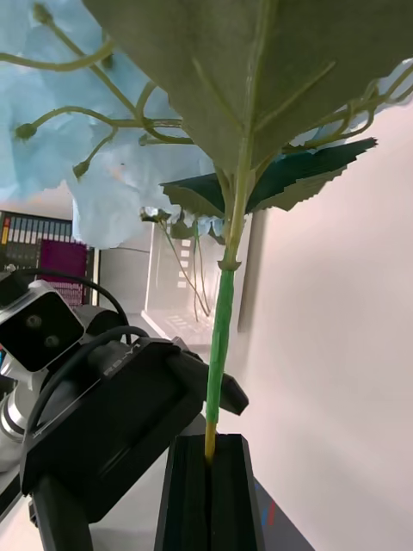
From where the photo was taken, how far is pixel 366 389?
0.375 metres

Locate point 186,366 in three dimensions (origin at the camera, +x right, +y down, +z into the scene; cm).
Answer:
(-1.0, 5.7, 21.6)

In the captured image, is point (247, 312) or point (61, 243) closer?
point (247, 312)

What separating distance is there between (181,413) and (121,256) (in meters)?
2.071

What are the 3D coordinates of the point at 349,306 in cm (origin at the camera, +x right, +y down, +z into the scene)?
(17.6, 3.5, 40.2)

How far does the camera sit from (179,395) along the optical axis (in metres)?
0.230

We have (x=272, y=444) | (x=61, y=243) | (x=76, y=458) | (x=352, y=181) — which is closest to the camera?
(x=76, y=458)

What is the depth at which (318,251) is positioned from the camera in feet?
1.490

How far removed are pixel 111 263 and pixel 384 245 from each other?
1.992 metres

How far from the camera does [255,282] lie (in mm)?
587

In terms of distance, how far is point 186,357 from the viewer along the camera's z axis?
221 mm

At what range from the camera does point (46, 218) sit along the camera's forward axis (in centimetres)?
200.2

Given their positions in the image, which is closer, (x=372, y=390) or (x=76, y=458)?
(x=76, y=458)

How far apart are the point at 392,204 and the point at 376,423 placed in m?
0.236

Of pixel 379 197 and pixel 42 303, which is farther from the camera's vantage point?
pixel 379 197

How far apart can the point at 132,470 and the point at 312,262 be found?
0.349m

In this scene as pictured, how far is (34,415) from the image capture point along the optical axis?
0.203m

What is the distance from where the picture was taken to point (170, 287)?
2.636ft

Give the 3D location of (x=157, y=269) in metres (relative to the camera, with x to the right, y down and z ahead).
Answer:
(-0.102, -0.018, 0.784)

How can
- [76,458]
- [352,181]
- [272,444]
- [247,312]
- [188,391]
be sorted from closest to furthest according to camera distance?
[76,458]
[188,391]
[352,181]
[272,444]
[247,312]

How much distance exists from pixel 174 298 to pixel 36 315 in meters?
0.612

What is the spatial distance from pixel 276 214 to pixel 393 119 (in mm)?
212

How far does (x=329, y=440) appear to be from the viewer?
1.369 feet
